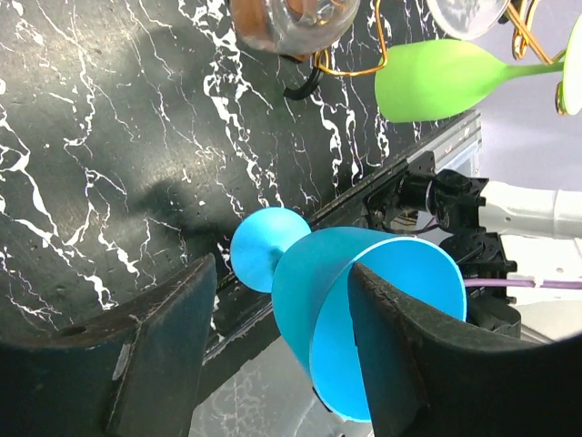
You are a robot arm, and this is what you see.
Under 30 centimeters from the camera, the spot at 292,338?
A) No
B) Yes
B
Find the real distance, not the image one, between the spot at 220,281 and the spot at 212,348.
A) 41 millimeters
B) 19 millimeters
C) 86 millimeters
C
